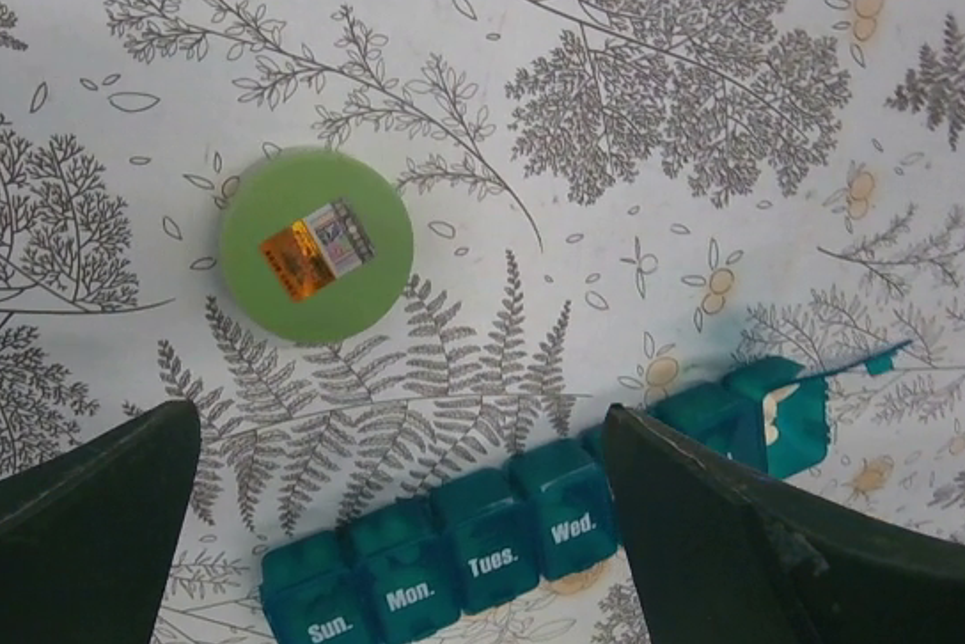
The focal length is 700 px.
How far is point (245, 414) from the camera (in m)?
0.204
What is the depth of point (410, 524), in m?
0.219
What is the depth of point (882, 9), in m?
0.217
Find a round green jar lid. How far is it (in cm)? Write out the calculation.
Pixel: (307, 199)
Edge pixels: (220, 245), (412, 245)
Size in pixels = 412 - 220 = 192 px
Actual size ≈ 4.8 cm
Depth = focal length * actual size / size in pixels = 700 * 4.8 / 192 = 17.5 cm
